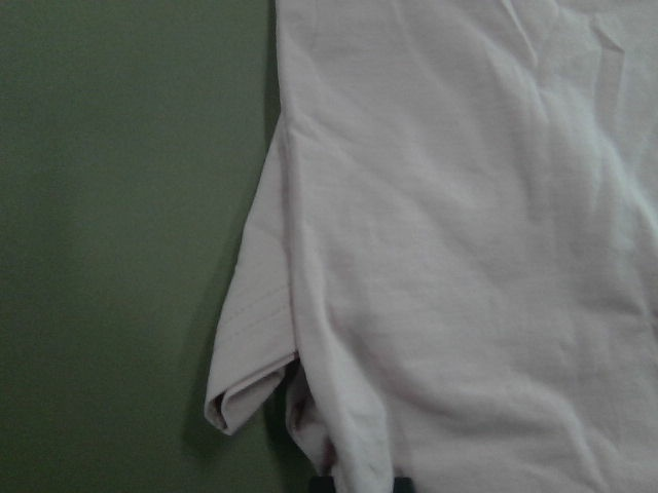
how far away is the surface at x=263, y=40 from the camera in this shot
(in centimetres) 17.6 cm
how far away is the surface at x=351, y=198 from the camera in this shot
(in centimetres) 16.4 cm
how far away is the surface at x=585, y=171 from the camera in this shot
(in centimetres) 17.7 cm
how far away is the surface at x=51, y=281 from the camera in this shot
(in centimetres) 15.4 cm
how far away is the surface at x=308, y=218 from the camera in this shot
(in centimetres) 15.9 cm
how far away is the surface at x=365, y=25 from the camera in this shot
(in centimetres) 17.9 cm
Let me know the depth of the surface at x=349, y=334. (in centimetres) 15.4 cm
